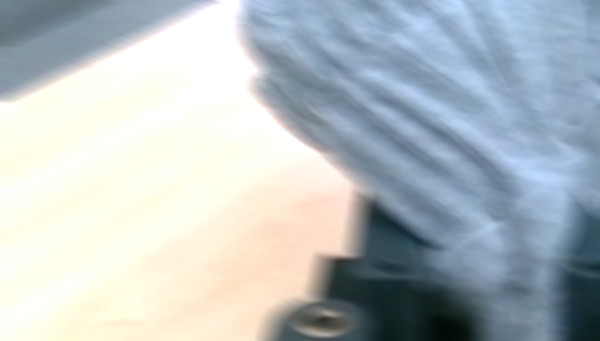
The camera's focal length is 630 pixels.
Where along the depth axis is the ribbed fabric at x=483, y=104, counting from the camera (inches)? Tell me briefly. Around 3.2 inches.
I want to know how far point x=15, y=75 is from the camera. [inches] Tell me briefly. It's 58.3 inches away.
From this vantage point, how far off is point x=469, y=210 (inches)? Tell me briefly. That's 3.2 inches.
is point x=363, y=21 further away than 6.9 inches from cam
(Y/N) N
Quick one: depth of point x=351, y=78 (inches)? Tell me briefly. Point x=351, y=78 sits about 3.4 inches away.
